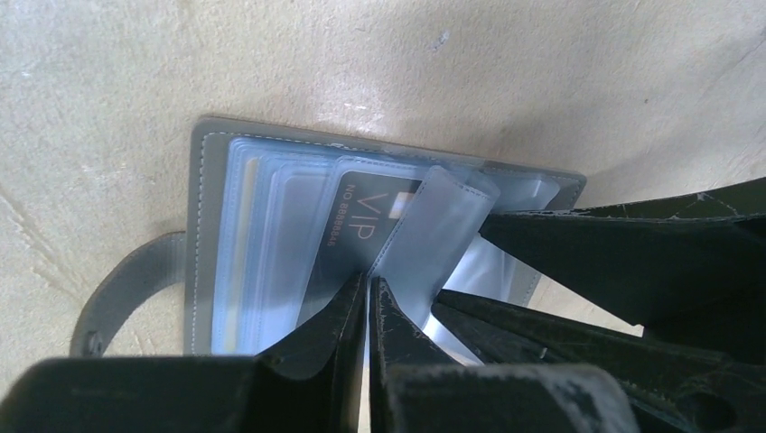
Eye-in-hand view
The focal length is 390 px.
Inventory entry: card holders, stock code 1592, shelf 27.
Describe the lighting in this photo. Bright light falls on the pale surface, while the gripper looks very dark.
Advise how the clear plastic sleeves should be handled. Gently, without creasing or tearing them
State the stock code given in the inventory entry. 1592
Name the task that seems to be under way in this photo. Handling a card in a card holder
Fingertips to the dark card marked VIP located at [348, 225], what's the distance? 2.4 cm.
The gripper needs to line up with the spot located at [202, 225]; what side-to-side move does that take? 5.4 cm to the left.
